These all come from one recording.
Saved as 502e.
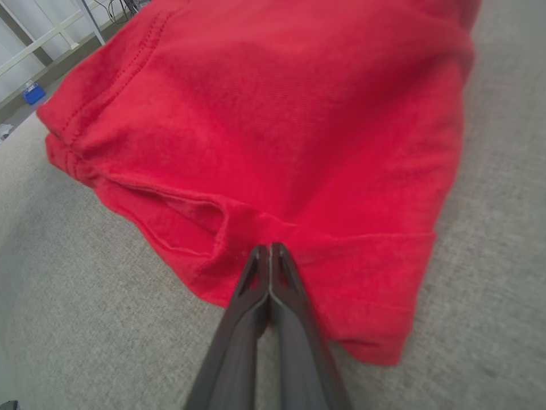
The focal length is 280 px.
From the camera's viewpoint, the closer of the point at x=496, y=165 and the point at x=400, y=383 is the point at x=400, y=383.
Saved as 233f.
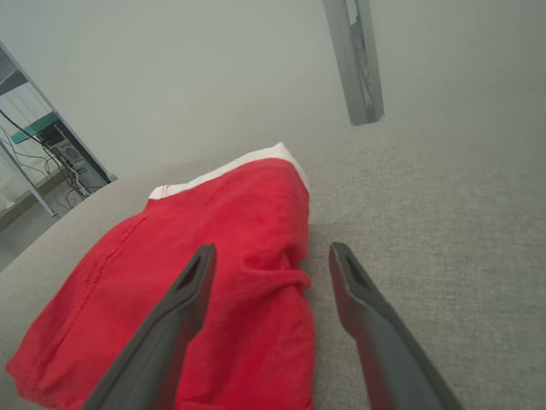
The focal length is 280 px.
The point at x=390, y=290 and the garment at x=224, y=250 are 90 millimetres apart.
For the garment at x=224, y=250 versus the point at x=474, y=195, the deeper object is the point at x=474, y=195.
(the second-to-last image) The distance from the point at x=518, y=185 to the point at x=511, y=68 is 73 millimetres.
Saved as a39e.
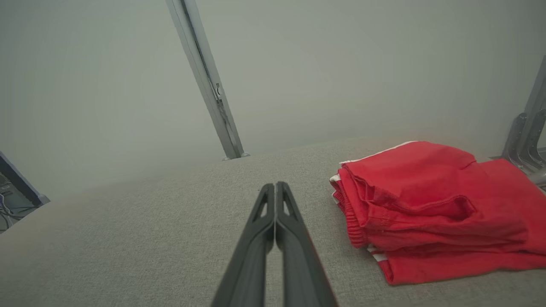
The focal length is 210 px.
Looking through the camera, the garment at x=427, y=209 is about 178 millimetres away.
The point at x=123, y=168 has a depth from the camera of 855 millimetres.
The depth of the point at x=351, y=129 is 733 millimetres.
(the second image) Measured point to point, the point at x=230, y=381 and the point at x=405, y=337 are 86 millimetres apart.
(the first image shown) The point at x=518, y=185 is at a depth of 100 millimetres.
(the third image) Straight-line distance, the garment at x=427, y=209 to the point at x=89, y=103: 980 millimetres.
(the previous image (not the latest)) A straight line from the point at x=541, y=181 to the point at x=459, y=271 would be 88 millimetres long.
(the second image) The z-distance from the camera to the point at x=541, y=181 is 168 millimetres.
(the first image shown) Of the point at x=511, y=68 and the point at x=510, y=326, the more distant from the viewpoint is the point at x=511, y=68.
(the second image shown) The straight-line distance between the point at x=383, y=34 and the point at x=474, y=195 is 452 millimetres.
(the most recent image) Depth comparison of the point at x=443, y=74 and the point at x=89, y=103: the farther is the point at x=89, y=103.
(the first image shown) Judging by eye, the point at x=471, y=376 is 72 millimetres from the camera.
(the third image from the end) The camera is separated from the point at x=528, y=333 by 73 millimetres.
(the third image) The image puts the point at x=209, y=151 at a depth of 802 millimetres.
